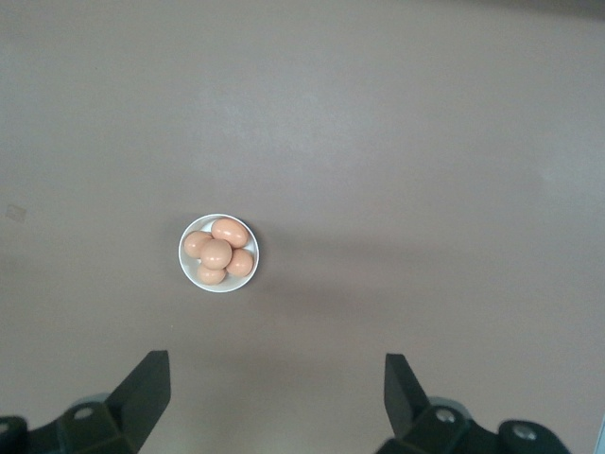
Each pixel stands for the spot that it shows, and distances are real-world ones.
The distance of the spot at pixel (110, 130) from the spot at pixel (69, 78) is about 3.7 inches.
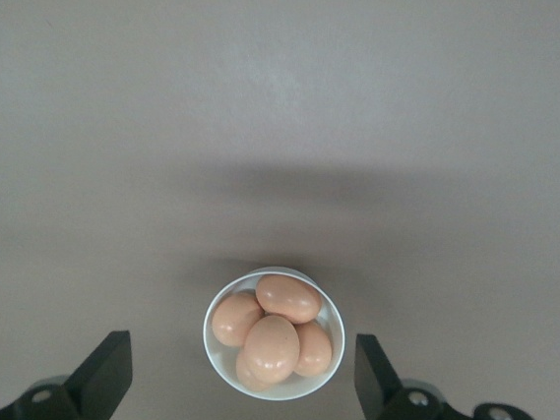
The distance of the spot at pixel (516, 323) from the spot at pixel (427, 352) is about 3.3 inches.
